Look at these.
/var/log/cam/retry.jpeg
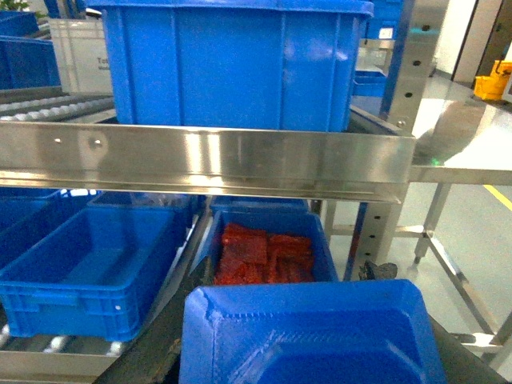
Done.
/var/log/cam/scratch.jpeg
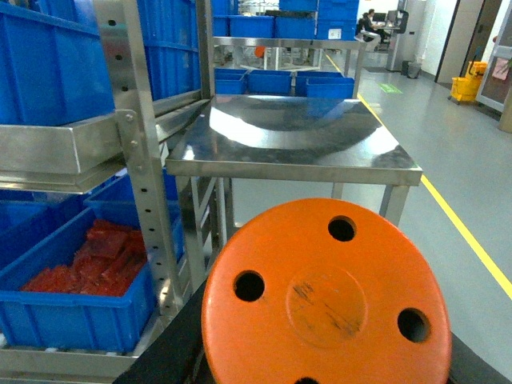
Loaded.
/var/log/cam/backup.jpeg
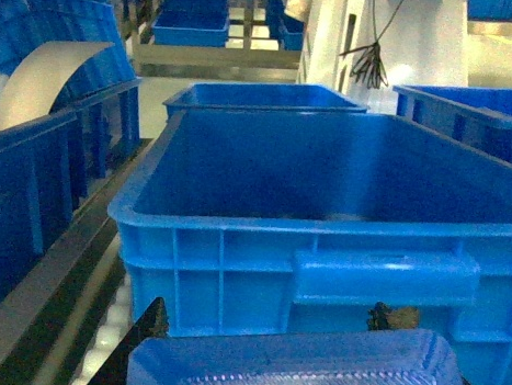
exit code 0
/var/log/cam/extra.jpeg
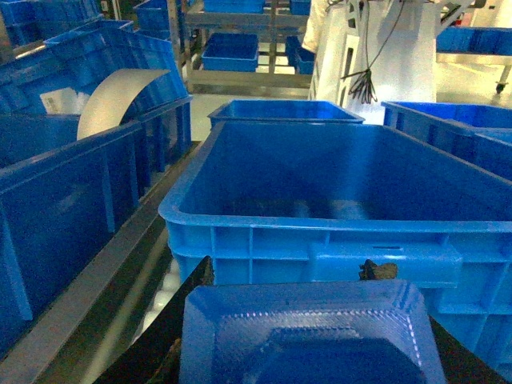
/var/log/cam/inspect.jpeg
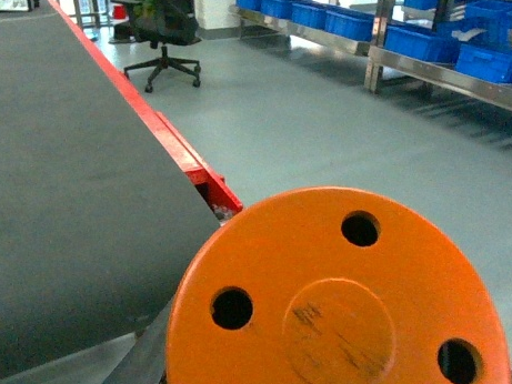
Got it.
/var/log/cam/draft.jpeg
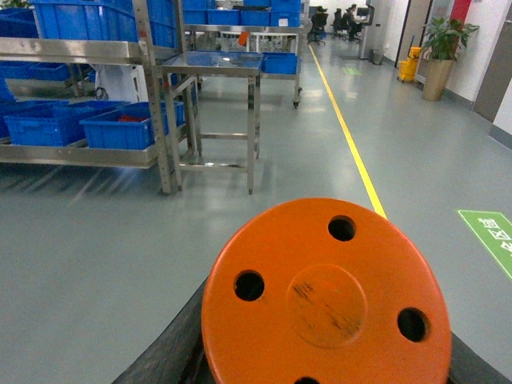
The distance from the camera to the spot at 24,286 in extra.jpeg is 313 mm.
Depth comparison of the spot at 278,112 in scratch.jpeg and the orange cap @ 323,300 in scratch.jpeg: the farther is the spot at 278,112 in scratch.jpeg.
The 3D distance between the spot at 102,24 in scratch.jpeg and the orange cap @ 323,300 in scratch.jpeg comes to 564 mm.
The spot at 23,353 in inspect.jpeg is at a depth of 393 mm.
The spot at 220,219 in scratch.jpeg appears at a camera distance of 1465 mm.
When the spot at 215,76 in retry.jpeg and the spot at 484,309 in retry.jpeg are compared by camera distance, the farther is the spot at 484,309 in retry.jpeg.
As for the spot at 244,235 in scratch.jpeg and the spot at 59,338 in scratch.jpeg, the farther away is the spot at 59,338 in scratch.jpeg.
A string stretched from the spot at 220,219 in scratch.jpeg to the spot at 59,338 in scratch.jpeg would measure 802 mm.
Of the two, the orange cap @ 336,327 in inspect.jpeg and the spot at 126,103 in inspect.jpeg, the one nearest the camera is the orange cap @ 336,327 in inspect.jpeg.
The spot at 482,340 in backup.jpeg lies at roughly 273 mm from the camera.
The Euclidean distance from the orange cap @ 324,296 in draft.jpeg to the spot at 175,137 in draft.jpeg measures 1996 mm.
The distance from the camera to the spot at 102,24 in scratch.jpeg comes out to 485 mm.
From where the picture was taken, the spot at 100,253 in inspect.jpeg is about 448 mm away.
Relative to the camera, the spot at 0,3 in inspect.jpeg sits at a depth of 1490 mm.
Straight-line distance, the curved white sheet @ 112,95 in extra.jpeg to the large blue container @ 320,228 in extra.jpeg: 498 mm.
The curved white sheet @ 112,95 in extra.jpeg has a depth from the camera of 556 mm.
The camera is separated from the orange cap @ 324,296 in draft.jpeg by 72 mm.
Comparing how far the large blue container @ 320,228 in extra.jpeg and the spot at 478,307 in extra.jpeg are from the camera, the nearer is the large blue container @ 320,228 in extra.jpeg.
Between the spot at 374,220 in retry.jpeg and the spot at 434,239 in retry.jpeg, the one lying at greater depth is the spot at 434,239 in retry.jpeg.
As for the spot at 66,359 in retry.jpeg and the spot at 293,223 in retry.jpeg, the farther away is the spot at 293,223 in retry.jpeg.
